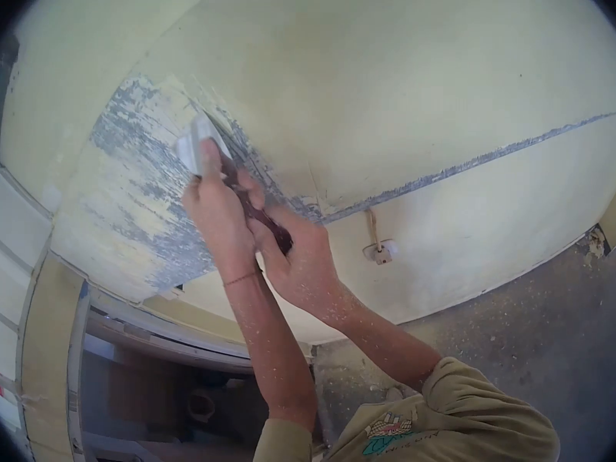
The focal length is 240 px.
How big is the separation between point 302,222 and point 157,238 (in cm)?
28.8

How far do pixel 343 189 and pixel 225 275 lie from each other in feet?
0.610

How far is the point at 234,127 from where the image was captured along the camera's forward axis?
22.5cm

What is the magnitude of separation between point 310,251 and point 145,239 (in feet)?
1.074

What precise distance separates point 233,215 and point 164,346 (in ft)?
3.197

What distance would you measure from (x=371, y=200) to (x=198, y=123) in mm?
247

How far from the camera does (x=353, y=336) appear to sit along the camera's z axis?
0.249 meters

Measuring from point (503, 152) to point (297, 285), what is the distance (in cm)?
35.2

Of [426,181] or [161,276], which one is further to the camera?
[161,276]

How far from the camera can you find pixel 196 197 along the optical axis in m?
0.206

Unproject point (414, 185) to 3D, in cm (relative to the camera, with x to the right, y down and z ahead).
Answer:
(15.1, -6.5, 30.9)

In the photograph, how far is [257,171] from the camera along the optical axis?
0.275 m

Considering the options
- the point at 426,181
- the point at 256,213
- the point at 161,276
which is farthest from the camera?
the point at 161,276

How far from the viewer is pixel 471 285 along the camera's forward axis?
99.6 cm

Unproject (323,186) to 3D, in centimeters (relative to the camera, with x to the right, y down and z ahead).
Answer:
(2.0, -5.7, 30.4)

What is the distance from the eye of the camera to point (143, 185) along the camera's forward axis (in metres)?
0.263

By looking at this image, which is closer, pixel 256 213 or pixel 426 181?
pixel 256 213

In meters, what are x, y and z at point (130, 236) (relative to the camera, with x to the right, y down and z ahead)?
(-0.326, 0.009, 0.345)

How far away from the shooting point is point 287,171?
11.02 inches

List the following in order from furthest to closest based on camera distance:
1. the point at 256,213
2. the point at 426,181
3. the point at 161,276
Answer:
1. the point at 161,276
2. the point at 426,181
3. the point at 256,213

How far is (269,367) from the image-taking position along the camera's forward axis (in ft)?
0.803

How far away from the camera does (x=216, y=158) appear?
21.4 cm
